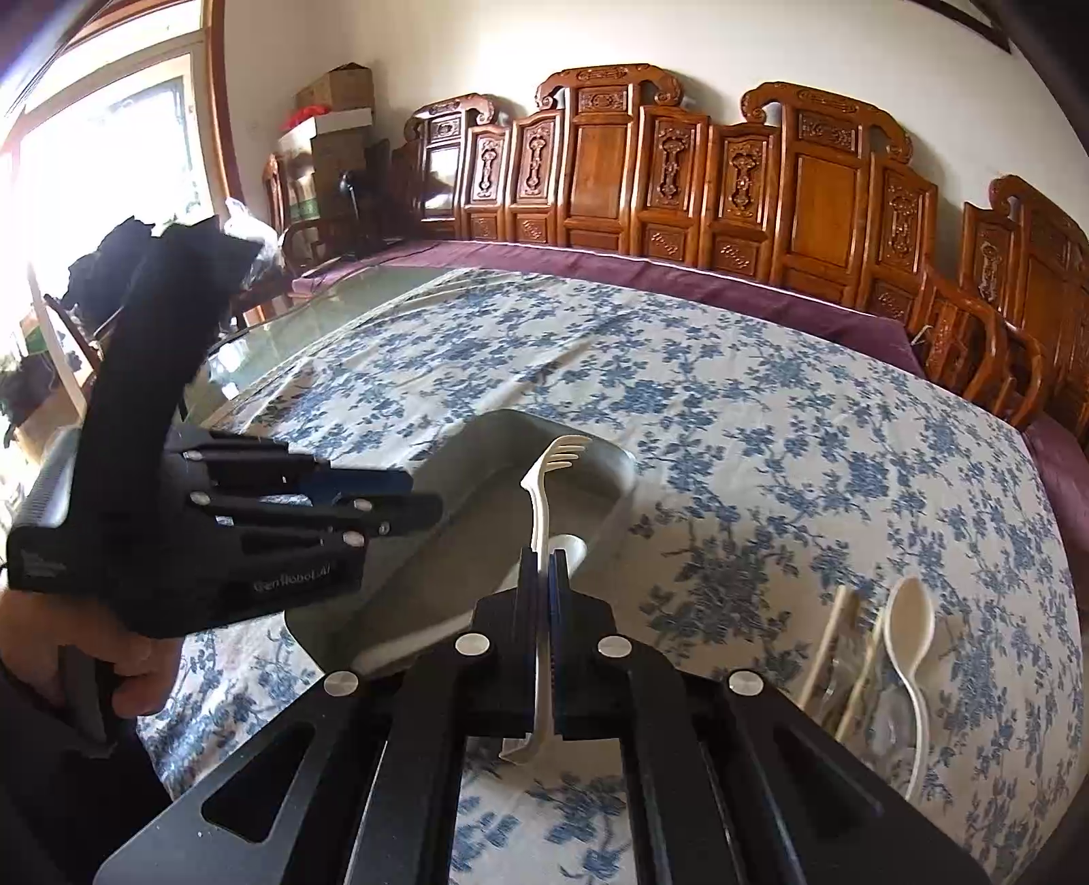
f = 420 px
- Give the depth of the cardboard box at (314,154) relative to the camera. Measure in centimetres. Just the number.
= 126.0
